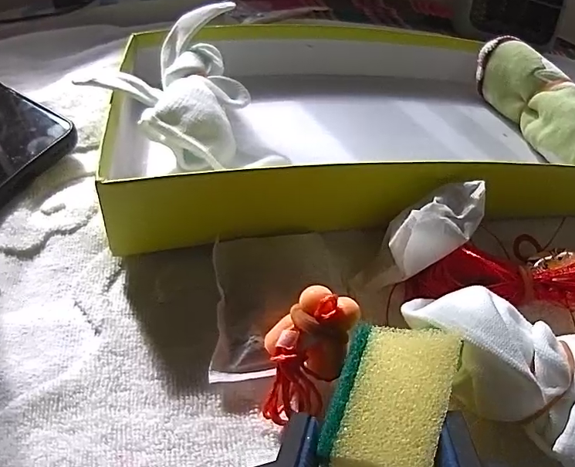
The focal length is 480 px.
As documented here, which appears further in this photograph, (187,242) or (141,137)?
(141,137)

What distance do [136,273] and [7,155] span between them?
106 millimetres

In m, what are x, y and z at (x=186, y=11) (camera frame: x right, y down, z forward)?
(-0.097, -0.202, 0.394)

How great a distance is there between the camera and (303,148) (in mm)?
224

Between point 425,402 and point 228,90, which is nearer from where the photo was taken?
point 425,402

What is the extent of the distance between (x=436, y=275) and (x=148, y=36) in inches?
8.24

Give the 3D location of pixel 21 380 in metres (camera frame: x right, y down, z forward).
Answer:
(-0.091, 0.044, 0.136)

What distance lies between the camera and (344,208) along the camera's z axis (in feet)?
0.581

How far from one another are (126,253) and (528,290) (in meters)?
0.151

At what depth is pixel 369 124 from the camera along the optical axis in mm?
247

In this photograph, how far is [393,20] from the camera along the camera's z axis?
18.22 inches

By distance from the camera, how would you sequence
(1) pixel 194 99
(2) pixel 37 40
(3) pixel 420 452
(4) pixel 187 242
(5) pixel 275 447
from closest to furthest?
1. (3) pixel 420 452
2. (5) pixel 275 447
3. (4) pixel 187 242
4. (1) pixel 194 99
5. (2) pixel 37 40

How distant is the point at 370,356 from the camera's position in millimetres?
117

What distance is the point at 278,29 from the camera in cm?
27.1

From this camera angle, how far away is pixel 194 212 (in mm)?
164

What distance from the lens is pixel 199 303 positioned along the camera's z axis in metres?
0.164

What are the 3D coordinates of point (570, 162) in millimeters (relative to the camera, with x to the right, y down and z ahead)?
(144, -42, 215)

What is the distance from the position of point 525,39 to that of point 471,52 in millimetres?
179

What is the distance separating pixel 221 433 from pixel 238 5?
0.365 metres

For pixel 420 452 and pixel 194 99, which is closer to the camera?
pixel 420 452

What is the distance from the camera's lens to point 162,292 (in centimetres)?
16.7

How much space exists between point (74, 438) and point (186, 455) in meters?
0.036

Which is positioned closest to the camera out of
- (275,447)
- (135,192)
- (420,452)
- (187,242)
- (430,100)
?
(420,452)
